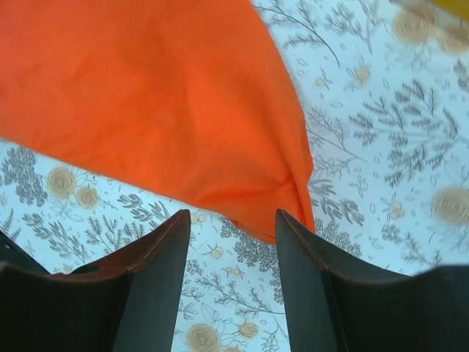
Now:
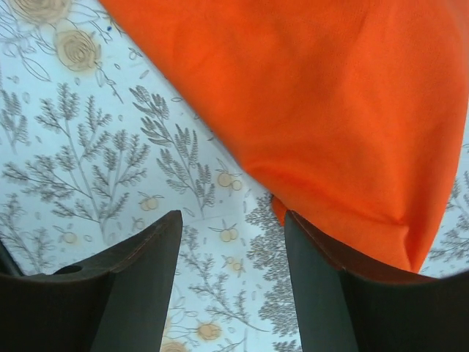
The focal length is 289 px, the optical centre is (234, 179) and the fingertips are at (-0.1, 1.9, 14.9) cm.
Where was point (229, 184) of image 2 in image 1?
[196, 220]
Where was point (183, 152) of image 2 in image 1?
[161, 216]
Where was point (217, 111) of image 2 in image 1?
[157, 183]
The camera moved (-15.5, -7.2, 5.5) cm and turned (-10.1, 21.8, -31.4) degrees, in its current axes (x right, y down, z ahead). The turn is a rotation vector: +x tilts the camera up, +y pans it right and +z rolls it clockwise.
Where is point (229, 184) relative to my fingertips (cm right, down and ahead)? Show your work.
Same point in image 1: (196, 220)
Lens distortion: small
Corrected for the turn = (196, 220) rotated by (10.1, -21.8, 31.4) degrees = (74, 111)
Disparity in x = 74 − 229 = -155 px
Pixels from centre = 74 − 234 = -160 px
Depth = (focal length × move right − pixels from centre × move ahead) / disparity = (289 × (-15.5) − (-160) × 5.5) / (-155) = (-4479.5 − (-880)) / (-155) = -3599.5 / (-155) = 23.2 cm
Right of the camera = (x − centre x) × depth / focal length = (229 − 234) × 23.2 / 289 = -0.4 cm
Down from the camera = (y − centre y) × depth / focal length = (184 − 179) × 23.2 / 289 = 0.4 cm
Offset = (right, down, depth) − fingertips = (-0.4, 0.4, 23.2) − (-0.1, 1.9, 14.9) = (-0.3, -1.5, 8.3) cm
Between the fingers? no
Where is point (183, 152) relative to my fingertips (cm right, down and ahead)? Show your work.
Same point in image 1: (161, 216)
Lens distortion: small
Corrected for the turn = (161, 216) rotated by (10.1, -21.8, 31.4) degrees = (33, 83)
Disparity in x = 33 − 183 = -150 px
Pixels from centre = 33 − 234 = -201 px
Depth = (focal length × move right − pixels from centre × move ahead) / disparity = (289 × (-15.5) − (-201) × 5.5) / (-150) = (-4479.5 − (-1105.5)) / (-150) = -3374 / (-150) = 22.5 cm
Right of the camera = (x − centre x) × depth / focal length = (183 − 234) × 22.5 / 289 = -4.0 cm
Down from the camera = (y − centre y) × depth / focal length = (152 − 179) × 22.5 / 289 = -2.1 cm
Offset = (right, down, depth) − fingertips = (-4.0, -2.1, 22.5) − (-0.1, 1.9, 14.9) = (-3.9, -4.0, 7.6) cm
Between the fingers? no
